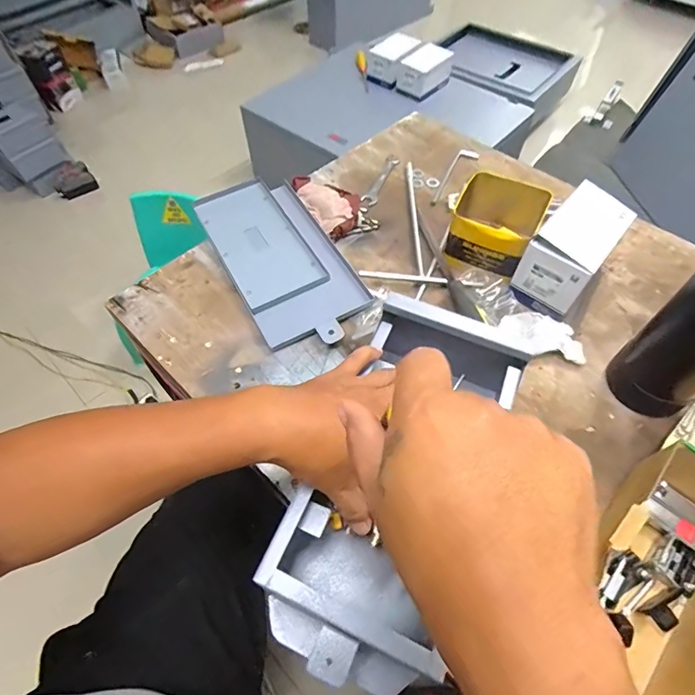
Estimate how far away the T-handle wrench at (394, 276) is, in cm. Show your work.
Edge pixels: (411, 163), (359, 276)
Physical span across the line of sight ≈ 20.1 cm
Apparent span = sqrt((411 - 359)^2 + (276 - 163)^2) = 124 px
Focal length ≈ 430 px
Depth = focal length * physical span / apparent span = 430 * 20.1 / 124 = 69.7 cm
